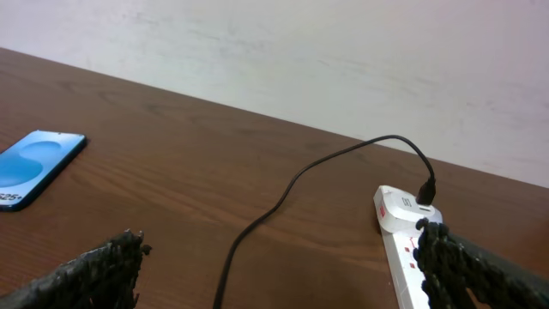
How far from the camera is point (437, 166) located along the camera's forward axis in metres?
0.542

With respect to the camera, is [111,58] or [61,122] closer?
[61,122]

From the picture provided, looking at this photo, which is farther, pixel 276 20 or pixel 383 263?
pixel 276 20

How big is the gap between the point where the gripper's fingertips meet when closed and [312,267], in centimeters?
22.2

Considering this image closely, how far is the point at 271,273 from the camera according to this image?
0.280 m

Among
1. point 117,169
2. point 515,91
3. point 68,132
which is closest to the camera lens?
point 117,169

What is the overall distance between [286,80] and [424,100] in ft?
0.926

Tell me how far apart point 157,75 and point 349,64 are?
42.8 cm

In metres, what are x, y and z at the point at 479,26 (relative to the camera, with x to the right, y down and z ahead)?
(0.363, -0.221, 0.481)

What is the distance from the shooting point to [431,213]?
0.325m

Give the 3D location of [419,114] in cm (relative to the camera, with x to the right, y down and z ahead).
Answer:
(30.2, -7.9, 57.0)

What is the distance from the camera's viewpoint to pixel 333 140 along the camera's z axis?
56.4 cm

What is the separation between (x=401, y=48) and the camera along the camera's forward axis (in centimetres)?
52.1

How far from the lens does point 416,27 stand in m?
0.501

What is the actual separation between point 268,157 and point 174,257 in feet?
0.764

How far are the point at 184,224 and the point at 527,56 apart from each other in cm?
62.8

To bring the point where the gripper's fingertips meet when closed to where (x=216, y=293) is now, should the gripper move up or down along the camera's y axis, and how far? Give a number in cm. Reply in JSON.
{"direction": "down", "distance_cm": 9.3}

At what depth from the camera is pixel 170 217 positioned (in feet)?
1.054

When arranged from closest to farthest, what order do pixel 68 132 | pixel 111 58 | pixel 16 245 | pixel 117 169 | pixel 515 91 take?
pixel 16 245 → pixel 117 169 → pixel 68 132 → pixel 515 91 → pixel 111 58

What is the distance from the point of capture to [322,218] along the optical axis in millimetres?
362

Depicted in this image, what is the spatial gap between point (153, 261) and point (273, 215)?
14.6 cm

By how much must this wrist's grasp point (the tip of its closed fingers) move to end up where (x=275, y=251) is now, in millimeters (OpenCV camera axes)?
(4, 73, 209)

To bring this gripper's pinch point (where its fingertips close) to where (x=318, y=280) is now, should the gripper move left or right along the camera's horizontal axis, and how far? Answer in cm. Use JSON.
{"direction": "right", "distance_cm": 4.8}

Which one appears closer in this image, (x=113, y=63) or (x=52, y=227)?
(x=52, y=227)

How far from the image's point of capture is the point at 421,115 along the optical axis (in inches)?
22.45

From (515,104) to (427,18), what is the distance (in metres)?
0.240

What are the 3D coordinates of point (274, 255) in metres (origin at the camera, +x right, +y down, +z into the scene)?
(0.002, 0.110, 0.300)
